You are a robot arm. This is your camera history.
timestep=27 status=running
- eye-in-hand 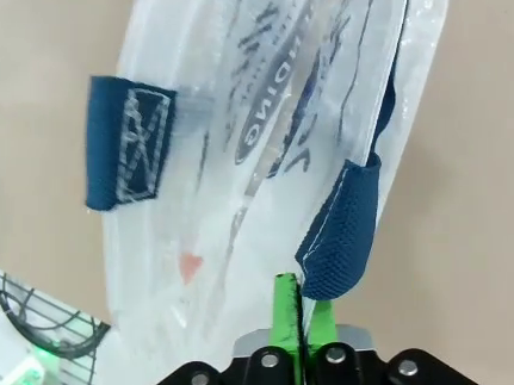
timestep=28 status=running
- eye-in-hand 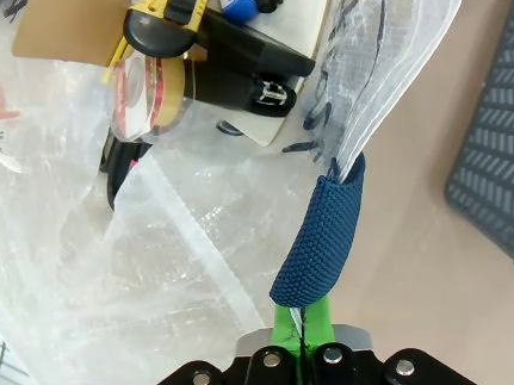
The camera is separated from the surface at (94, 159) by 11 inches.
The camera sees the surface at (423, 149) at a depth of 13 inches.
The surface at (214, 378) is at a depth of 4 inches.
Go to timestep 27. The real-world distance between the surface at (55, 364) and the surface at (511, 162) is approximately 26 inches.
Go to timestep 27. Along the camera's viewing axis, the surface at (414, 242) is 13 inches out.
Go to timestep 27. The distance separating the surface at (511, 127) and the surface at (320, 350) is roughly 12 inches.
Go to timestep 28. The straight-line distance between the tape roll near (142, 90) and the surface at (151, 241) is 4 inches.
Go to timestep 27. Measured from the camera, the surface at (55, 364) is 24 inches away.
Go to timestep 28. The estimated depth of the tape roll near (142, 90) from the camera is 9 inches.
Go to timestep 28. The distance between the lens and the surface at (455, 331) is 14 inches.
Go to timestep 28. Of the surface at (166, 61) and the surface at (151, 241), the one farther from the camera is the surface at (151, 241).
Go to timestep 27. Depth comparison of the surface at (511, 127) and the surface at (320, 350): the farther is the surface at (511, 127).
